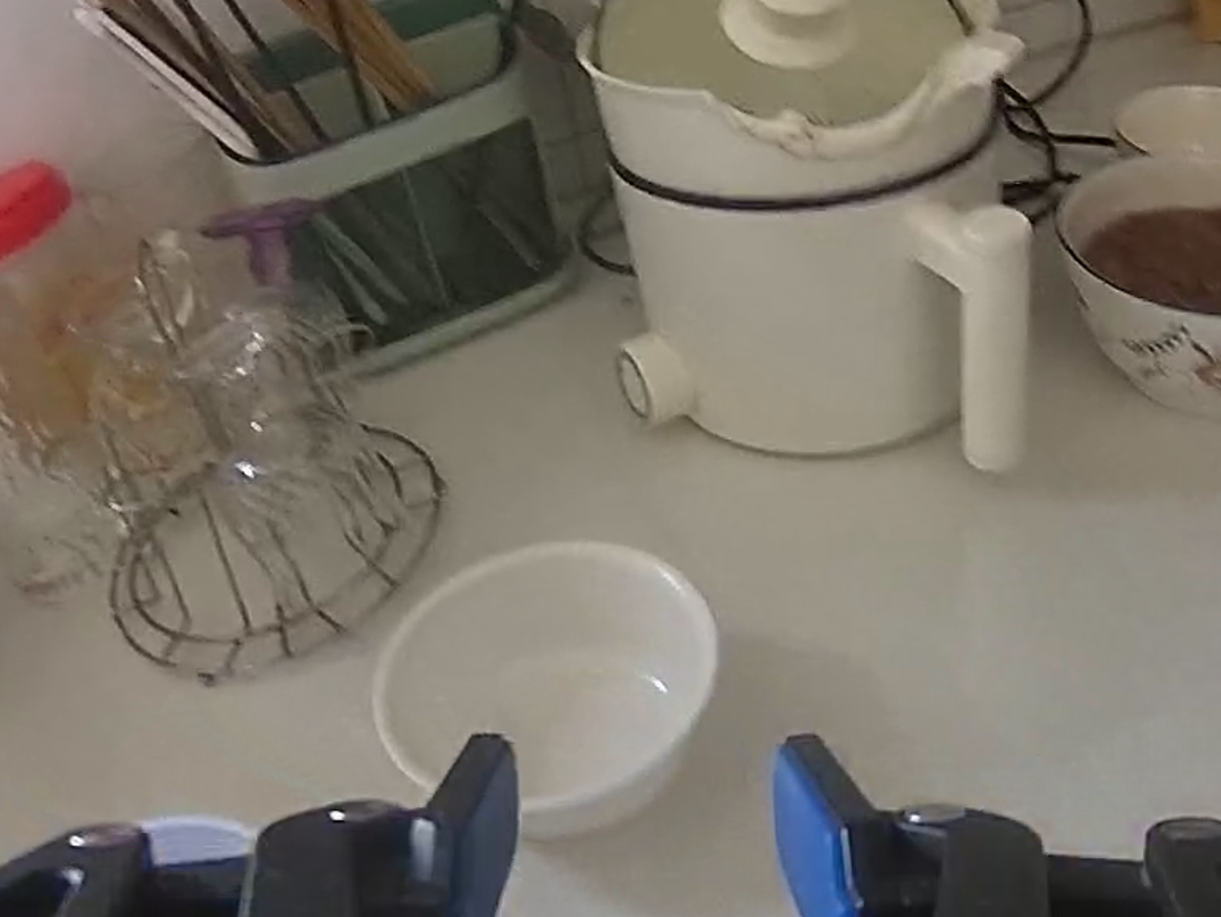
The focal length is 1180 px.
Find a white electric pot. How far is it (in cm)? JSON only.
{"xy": [830, 276], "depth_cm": 44.4}
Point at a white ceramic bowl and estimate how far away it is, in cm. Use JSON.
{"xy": [1199, 362], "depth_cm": 44.3}
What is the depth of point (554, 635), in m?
0.434
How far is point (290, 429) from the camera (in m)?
0.438
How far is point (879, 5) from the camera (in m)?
0.464
